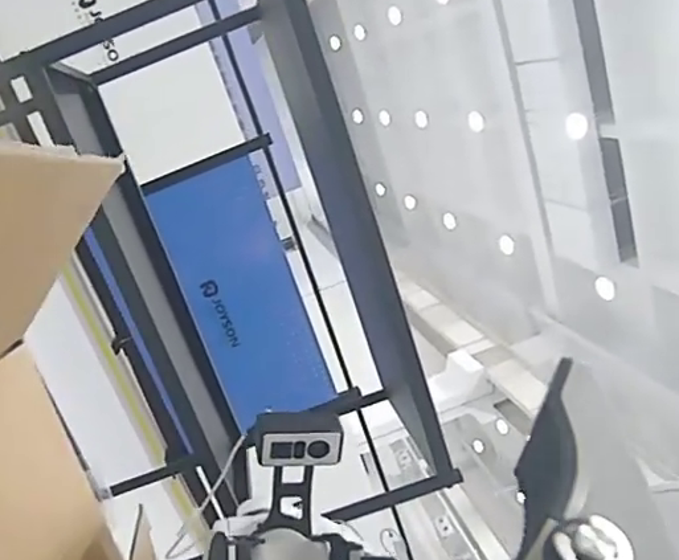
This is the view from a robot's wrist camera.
Query: Is pixel column 553, row 88 more than 3 meters from where the picture was taken?
Result: Yes
Query: Which has the larger distance to the camera, pixel column 461, row 122 or pixel column 152, row 166?
Result: Pixel column 461, row 122
Query: Tell me whether pixel column 482, row 462 is closer to the camera than pixel column 404, row 412.
Result: No
Query: Distance to pixel column 632, row 137 exceeds distance to pixel column 262, row 232 by how much?
Result: Roughly 1.85 meters
Query: how far pixel column 482, row 462 from pixel column 404, row 412
Result: Roughly 5.05 meters
